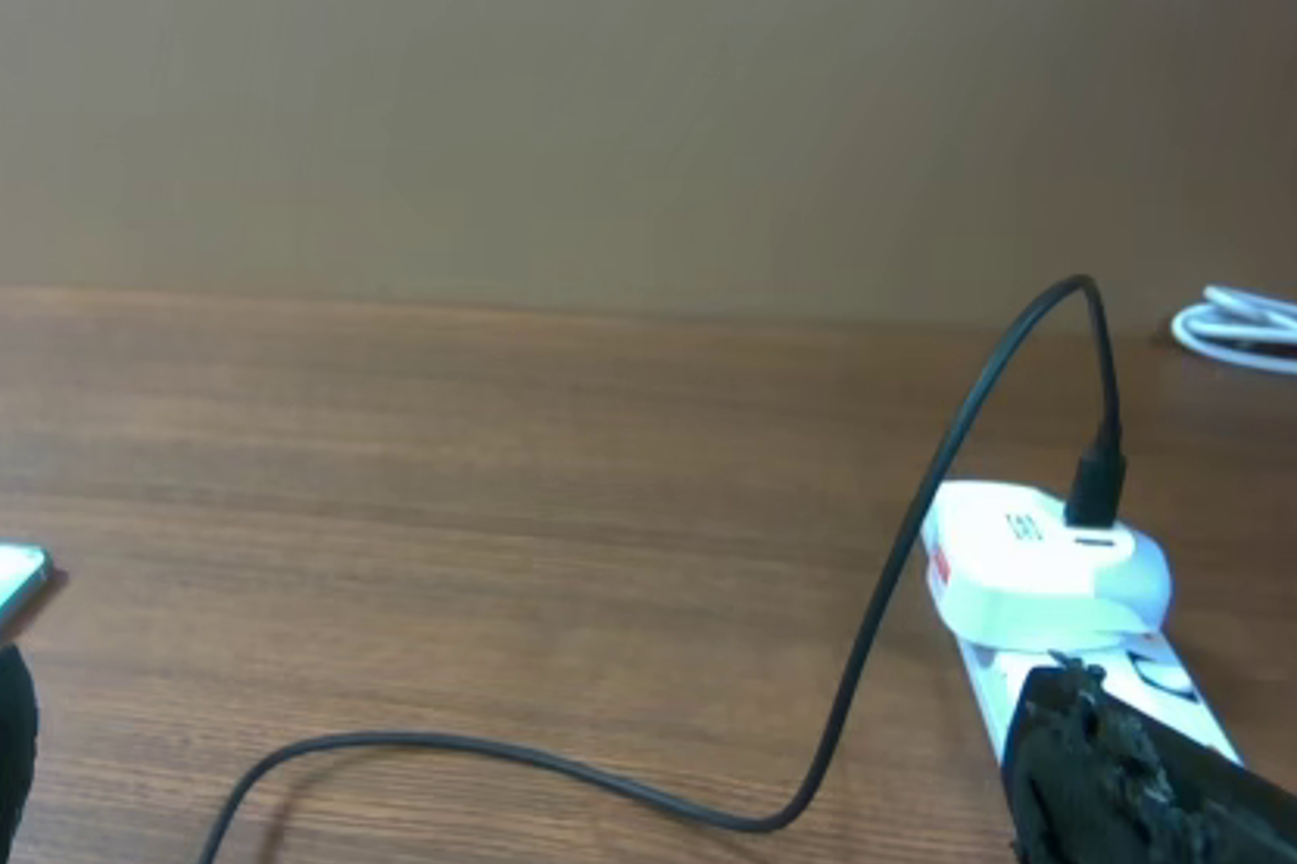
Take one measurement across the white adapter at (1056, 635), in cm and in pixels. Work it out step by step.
Physical span ≈ 6.7 cm
Endpoints: (968, 668), (1170, 593)
Apparent span = √((1170 - 968)² + (668 - 593)²) = 215 px
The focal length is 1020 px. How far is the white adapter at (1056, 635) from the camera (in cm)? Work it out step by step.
Distance = focal length · physical span / apparent span = 1020 · 6.7 / 215 = 31.8 cm
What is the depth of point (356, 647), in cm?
37.1
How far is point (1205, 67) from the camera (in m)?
0.55
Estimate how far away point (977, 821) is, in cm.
30.2
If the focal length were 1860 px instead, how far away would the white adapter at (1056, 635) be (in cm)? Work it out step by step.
Distance = focal length · physical span / apparent span = 1860 · 6.7 / 215 = 58.0 cm
